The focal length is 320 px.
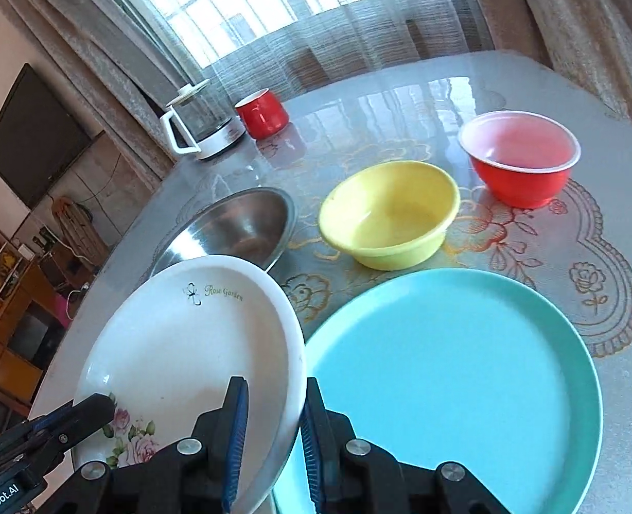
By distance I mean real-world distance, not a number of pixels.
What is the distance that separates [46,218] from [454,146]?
236.1cm

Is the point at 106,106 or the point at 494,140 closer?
the point at 494,140

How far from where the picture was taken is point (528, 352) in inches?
6.10

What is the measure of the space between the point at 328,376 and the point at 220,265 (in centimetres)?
10.2

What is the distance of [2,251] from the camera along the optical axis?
6.043 feet

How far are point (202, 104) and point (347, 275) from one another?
570 millimetres

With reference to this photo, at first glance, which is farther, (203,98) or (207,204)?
(203,98)

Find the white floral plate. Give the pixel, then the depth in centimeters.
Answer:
[186,354], 15.3 centimeters

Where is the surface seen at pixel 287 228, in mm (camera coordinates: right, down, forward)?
(-22, -22, 251)

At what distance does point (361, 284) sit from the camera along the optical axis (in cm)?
25.1

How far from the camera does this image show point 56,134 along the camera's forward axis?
1.120m

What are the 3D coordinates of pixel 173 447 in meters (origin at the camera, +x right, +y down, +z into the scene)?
(-0.037, 0.051, 0.067)

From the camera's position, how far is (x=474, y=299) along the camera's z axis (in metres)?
0.192

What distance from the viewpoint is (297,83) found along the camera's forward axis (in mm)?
1003

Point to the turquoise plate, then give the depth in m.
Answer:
(453, 380), 0.165 m

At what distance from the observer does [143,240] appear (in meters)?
0.526

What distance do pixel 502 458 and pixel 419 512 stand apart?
10.5 cm

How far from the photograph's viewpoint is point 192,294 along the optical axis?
0.542 feet
